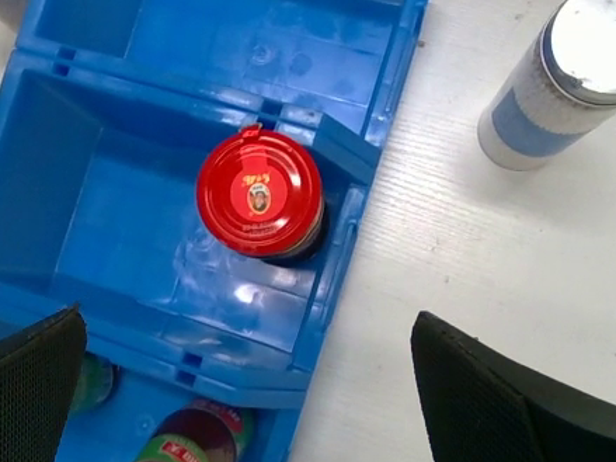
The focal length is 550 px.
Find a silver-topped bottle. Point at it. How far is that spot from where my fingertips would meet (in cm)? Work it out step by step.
Where the fingertips would meet: at (246, 322), depth ≈ 14.9 cm
Silver-topped bottle: at (608, 45), depth ≈ 25.6 cm
Forward = object depth - fingertip depth = 25.6 - 14.9 = 10.7 cm
Right of the fingertips ≈ 16.6 cm
Down from the fingertips ≈ -11.8 cm
Distance = sqrt(forward^2 + right^2 + down^2) = sqrt(10.7^2 + 16.6^2 + (-11.8)^2) = 23.0 cm
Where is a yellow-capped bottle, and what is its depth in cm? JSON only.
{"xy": [192, 452], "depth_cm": 28.2}
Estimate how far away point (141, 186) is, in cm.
44.2
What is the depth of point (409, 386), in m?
0.402
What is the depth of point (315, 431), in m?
0.410
